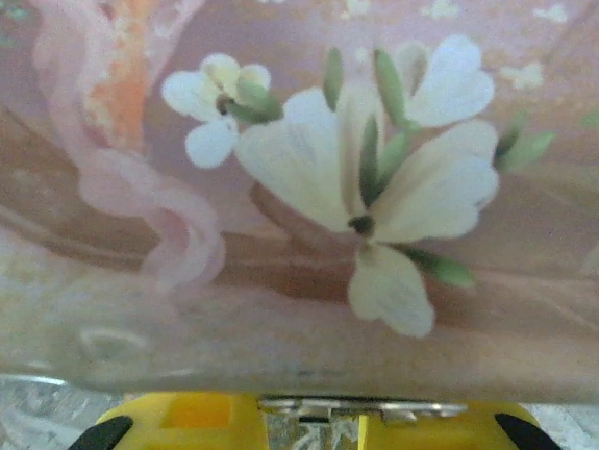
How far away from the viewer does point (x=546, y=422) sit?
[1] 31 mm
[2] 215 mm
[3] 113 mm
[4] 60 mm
3
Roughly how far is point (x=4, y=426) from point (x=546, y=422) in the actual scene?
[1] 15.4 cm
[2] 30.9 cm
1
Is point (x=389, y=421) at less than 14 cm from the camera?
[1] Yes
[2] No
1
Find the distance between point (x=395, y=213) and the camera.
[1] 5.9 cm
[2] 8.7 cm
1
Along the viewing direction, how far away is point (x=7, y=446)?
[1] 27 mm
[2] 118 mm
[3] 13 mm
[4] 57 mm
2
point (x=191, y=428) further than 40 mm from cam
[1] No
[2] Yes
2
